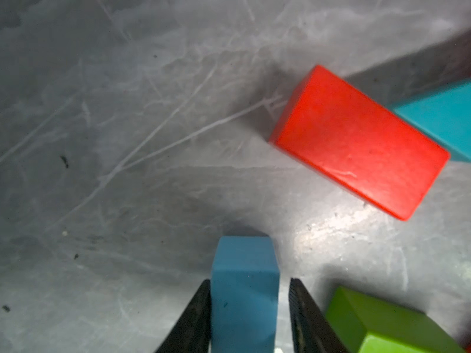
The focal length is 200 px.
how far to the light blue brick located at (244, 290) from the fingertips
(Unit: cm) 2.3cm
